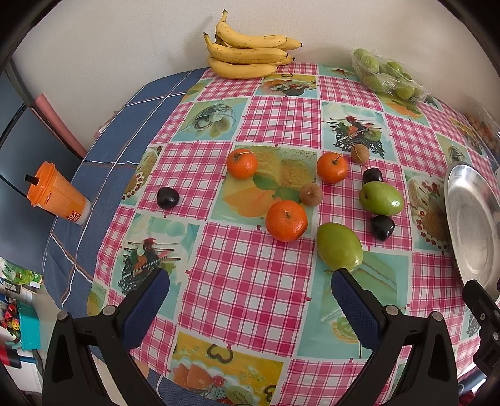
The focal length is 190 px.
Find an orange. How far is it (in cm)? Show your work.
Pixel: (287, 217)
Endpoints: (271, 205), (301, 235)
Apparent span = √((301 - 271)² + (235 - 205)²) = 42 px
Actual span ≈ 3.9 cm
Depth = focal length · actual span / apparent span = 190 · 3.9 / 42 = 17.6 cm
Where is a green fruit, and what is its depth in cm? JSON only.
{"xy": [339, 247], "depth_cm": 15.3}
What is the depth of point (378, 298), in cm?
15.0
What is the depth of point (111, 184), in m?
0.291
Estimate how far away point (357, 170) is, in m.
0.215
